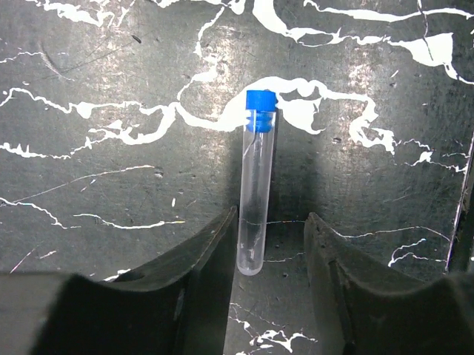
- required jaw opening for the blue-capped tube located at (257, 178) (metres): 0.013
- length of the blue-capped tube located at (257, 178) (metres): 0.087
